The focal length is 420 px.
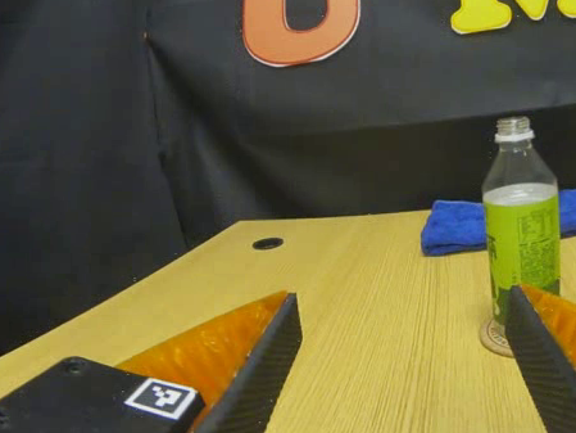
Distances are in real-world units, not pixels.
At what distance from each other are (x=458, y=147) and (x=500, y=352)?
44.4 centimetres

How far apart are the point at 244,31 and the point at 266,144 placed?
0.258 meters

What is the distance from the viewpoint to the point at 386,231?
0.605m

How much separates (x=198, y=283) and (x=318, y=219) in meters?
0.277

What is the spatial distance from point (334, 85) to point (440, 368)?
1.811 ft

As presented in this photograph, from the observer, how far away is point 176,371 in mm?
109

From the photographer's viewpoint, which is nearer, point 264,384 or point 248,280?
point 264,384

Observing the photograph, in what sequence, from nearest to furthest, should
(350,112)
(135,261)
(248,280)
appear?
(248,280) → (350,112) → (135,261)

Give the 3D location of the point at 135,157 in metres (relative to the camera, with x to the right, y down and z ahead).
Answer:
(-0.331, -0.123, 0.831)

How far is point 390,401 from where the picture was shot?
252 mm

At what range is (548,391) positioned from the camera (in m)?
0.092

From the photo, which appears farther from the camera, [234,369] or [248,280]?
[248,280]

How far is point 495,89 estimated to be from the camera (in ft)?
1.770

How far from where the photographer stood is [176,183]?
0.856 metres

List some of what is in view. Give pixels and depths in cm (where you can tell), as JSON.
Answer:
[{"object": "clear water bottle", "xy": [521, 221]}, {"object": "round coaster", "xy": [493, 339], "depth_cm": 27.8}]

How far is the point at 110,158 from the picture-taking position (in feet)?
2.624

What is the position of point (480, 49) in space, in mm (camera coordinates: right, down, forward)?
(293, -290, 532)

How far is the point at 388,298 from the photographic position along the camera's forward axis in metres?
0.400
